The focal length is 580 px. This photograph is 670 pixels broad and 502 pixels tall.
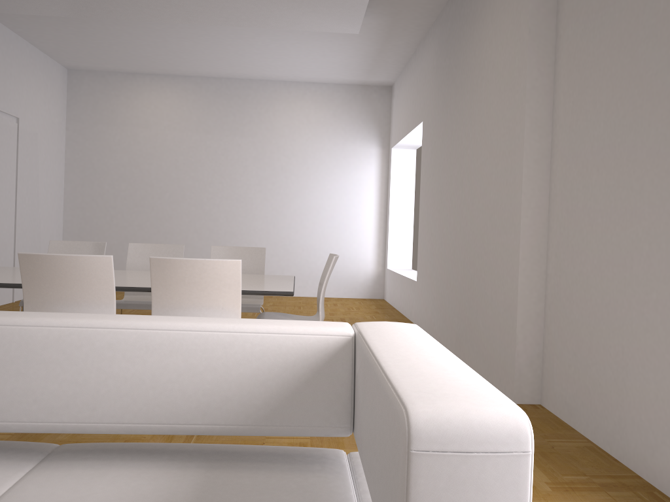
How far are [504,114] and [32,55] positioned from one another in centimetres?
679

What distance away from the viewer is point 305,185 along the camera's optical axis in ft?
31.0

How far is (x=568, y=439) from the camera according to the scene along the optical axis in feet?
10.4

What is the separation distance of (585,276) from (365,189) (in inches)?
251

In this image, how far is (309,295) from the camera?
948 centimetres

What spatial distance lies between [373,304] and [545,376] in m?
5.13

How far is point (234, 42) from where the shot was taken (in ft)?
24.7

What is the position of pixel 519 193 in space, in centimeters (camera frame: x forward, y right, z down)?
(383, 122, -30)

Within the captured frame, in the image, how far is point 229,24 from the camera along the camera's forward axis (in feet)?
20.9

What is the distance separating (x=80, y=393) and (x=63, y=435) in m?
1.91

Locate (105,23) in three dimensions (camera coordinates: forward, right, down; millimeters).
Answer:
(7015, -2773, -2603)

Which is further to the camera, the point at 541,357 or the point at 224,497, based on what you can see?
the point at 541,357

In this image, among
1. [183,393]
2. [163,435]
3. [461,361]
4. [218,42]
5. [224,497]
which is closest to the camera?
[461,361]

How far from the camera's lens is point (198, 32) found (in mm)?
7203

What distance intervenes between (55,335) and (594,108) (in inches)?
118

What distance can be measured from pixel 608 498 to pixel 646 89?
6.13 ft

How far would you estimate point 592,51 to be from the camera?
3.30 m

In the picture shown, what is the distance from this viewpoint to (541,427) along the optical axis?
335 centimetres

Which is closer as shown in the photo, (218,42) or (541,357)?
(541,357)

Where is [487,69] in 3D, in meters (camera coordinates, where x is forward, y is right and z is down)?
(4.59, 1.21, -1.34)

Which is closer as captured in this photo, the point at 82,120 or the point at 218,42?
the point at 218,42

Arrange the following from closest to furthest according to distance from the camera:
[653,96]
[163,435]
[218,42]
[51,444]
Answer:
[51,444]
[653,96]
[163,435]
[218,42]

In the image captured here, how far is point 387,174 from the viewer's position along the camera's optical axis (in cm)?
954
